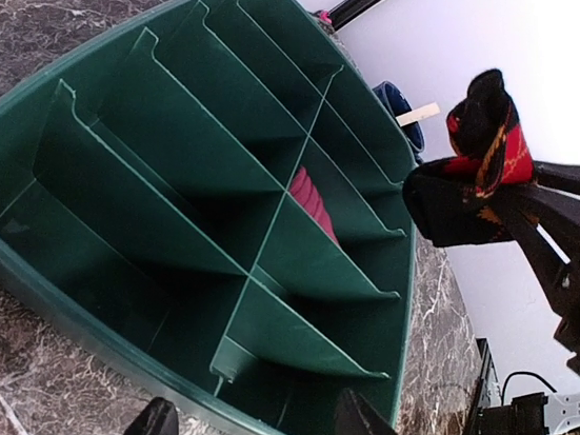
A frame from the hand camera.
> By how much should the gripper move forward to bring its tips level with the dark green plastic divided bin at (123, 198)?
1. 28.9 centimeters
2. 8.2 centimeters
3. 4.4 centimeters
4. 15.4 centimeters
2
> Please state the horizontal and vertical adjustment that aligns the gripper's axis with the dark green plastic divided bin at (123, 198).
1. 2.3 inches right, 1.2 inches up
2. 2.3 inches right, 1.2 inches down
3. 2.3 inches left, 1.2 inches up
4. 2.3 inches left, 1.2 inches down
3
